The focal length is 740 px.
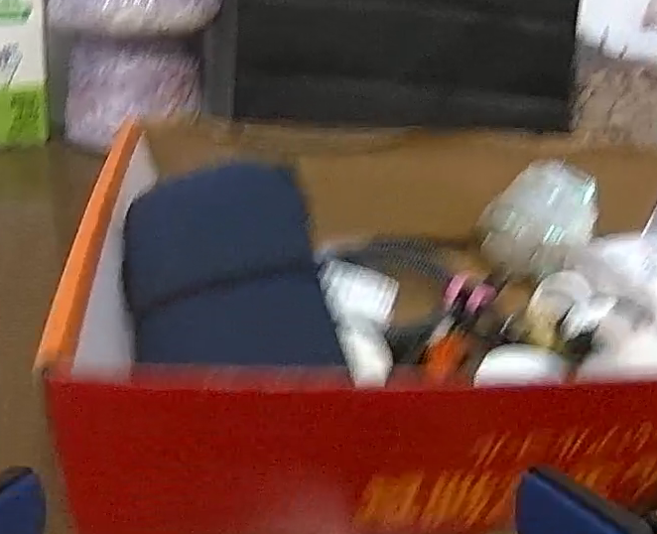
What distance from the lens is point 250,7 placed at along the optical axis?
20.09 inches

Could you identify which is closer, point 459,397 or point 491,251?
point 459,397

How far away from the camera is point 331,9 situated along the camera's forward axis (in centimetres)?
51.6

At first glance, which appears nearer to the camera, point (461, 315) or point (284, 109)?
point (461, 315)

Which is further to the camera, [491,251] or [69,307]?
[491,251]

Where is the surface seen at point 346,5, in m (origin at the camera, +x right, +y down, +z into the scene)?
(0.015, -0.190, 0.517)

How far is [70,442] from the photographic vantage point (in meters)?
0.19

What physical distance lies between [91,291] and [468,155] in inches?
9.85

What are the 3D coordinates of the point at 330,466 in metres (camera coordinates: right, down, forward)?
(0.001, 0.055, 0.202)

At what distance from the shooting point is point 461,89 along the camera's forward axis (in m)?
0.55

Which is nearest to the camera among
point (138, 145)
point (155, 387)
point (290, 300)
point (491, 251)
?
point (155, 387)

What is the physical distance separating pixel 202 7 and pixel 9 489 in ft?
1.52

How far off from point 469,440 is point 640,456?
0.06 m

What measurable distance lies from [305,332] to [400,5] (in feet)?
1.18

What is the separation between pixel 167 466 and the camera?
7.69 inches

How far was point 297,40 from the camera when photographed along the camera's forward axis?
524mm

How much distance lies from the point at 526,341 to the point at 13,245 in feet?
0.94

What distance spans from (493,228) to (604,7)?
0.37 meters

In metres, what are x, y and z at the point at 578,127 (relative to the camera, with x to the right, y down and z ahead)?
(0.204, -0.114, 0.574)

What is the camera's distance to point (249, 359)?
0.23 metres

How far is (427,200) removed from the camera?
1.384ft

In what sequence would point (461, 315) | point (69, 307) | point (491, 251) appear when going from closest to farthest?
1. point (69, 307)
2. point (461, 315)
3. point (491, 251)

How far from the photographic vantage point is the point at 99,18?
1.616 ft
